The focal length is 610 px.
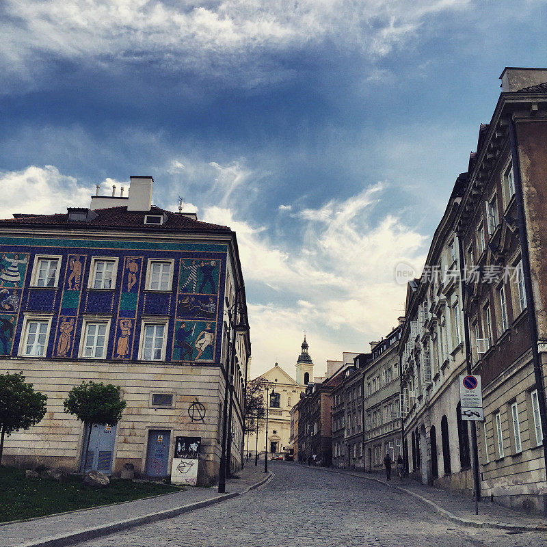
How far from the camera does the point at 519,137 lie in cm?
1841

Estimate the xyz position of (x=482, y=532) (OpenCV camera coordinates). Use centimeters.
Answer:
(436, 541, 1280)

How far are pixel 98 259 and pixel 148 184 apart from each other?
7.42 metres

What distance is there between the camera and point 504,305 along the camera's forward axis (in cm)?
1991

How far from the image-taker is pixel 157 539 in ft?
35.6

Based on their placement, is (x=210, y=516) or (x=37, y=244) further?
(x=37, y=244)

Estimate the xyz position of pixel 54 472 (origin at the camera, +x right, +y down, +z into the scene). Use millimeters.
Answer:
(-8476, 7683, 23734)

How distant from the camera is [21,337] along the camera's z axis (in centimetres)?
3216

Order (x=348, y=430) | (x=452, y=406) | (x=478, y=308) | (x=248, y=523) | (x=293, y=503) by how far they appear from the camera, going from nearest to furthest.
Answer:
(x=248, y=523) → (x=293, y=503) → (x=478, y=308) → (x=452, y=406) → (x=348, y=430)

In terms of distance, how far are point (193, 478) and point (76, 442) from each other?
6292mm

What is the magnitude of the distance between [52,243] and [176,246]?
23.0 ft

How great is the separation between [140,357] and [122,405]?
5.51 m

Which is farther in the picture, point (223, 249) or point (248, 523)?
point (223, 249)

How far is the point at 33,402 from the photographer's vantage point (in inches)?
934

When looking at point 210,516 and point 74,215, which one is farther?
point 74,215

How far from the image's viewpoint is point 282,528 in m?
12.9

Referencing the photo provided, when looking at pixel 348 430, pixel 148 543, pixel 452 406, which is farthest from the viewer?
pixel 348 430

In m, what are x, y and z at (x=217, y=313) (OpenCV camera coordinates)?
(-2.95, 2.12, 32.47)

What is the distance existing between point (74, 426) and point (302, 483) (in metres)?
12.2

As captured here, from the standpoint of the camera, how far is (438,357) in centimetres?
3186

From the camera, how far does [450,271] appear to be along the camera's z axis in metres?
28.2

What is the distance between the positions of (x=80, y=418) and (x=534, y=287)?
1873 centimetres

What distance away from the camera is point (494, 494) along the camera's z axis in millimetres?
19875
